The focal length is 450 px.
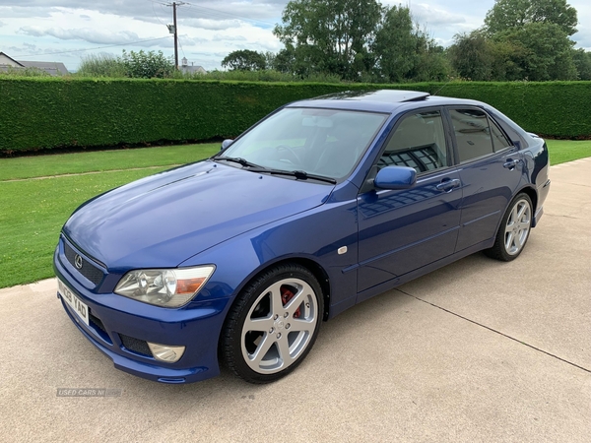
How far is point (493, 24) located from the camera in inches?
2584

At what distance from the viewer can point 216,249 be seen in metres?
2.33

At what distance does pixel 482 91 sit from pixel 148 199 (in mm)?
22417

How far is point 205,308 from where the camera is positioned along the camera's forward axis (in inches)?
88.4

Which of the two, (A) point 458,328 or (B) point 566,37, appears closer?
(A) point 458,328

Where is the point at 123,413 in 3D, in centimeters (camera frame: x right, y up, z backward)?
(-92, -103, -239)

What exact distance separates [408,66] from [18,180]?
34192mm

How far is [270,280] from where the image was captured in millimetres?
2463

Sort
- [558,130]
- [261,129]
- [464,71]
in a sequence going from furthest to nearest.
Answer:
[464,71], [558,130], [261,129]

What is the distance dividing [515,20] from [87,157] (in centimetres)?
6881

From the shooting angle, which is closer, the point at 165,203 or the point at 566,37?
the point at 165,203

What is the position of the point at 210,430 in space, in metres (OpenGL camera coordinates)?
(-0.43, -1.06, -2.27)

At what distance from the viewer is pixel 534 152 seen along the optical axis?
4594 millimetres

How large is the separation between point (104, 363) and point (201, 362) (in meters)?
0.87

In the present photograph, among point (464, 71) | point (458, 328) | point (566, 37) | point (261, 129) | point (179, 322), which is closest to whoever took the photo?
point (179, 322)

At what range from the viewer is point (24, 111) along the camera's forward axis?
14.1m

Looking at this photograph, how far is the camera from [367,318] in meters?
3.43

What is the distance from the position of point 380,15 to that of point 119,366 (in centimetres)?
4188

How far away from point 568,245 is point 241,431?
174 inches

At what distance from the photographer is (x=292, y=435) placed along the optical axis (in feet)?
7.34

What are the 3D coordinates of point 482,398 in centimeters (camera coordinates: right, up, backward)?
(106, -100, -253)

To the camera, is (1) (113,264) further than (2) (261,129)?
No

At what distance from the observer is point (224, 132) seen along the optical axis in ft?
61.1
